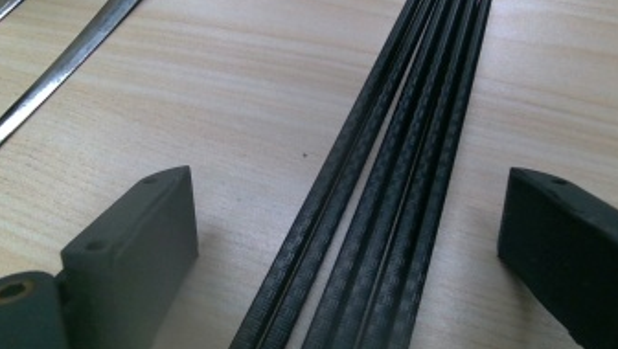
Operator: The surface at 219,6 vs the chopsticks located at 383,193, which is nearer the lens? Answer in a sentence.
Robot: Depth-wise, of the surface at 219,6 and the chopsticks located at 383,193, the nearer is the chopsticks located at 383,193.
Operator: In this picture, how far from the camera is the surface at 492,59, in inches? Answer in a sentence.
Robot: In camera coordinates, the surface at 492,59 has a depth of 5in.
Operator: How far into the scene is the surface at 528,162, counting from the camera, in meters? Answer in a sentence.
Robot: The surface at 528,162 lies at roughly 0.11m from the camera.
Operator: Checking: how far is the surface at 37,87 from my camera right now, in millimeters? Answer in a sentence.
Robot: Along the camera's viewing axis, the surface at 37,87 is 130mm out.
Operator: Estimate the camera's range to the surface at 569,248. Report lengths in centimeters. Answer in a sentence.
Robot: The surface at 569,248 lies at roughly 7cm from the camera.
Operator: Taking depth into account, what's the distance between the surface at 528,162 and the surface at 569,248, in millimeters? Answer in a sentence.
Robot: The actual distance between the surface at 528,162 and the surface at 569,248 is close to 53mm.
